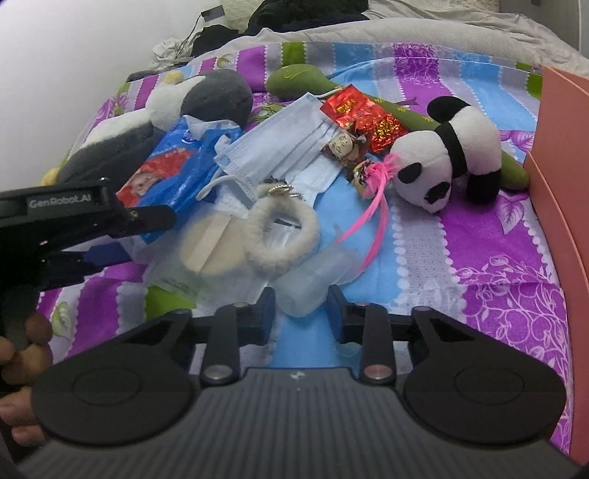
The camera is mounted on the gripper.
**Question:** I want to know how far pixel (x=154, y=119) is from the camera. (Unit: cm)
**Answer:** 29.4 centimeters

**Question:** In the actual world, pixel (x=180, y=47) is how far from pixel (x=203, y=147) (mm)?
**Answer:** 1677 millimeters

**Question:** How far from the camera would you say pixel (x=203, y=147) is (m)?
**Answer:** 0.226 meters

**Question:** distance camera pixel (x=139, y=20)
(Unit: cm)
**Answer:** 112.1 centimeters

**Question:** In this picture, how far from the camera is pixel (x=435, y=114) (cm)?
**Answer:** 20.3 centimeters

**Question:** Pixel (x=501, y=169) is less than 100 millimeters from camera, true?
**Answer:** no

